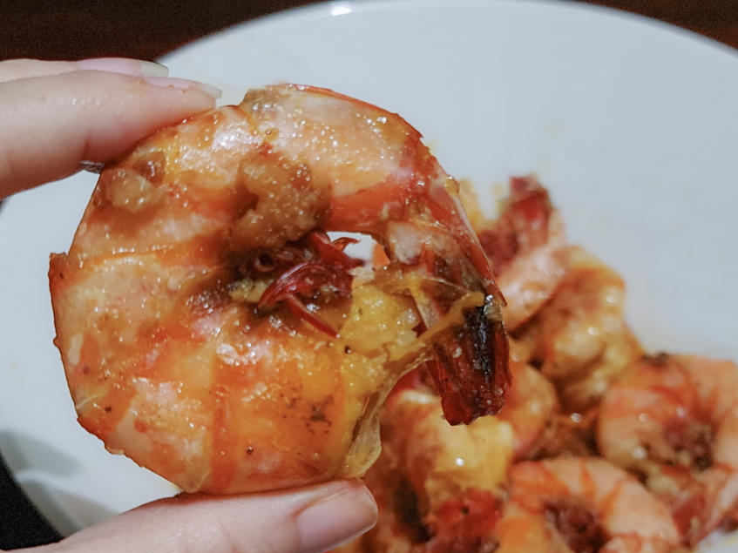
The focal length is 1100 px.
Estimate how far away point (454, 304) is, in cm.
15.0
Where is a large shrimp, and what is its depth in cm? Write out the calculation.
Pixel: (273, 294)
Edges: (64, 354), (471, 235)
Size in the image = sqrt((471 - 64)^2 + (354 - 235)^2) = 424 px
Actual size: about 6.0 cm
Distance = focal length * actual size / size in the image = 1100 * 6.0 / 424 = 15.6 cm
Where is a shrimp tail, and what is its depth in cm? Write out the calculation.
Pixel: (458, 318)
Edges: (425, 224), (488, 414)
Size in the image = sqrt((488 - 425)^2 + (414 - 224)^2) = 200 px
Actual size: about 2.8 cm
Distance = focal length * actual size / size in the image = 1100 * 2.8 / 200 = 15.4 cm
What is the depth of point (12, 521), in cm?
22.7
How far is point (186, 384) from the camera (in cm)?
15.4
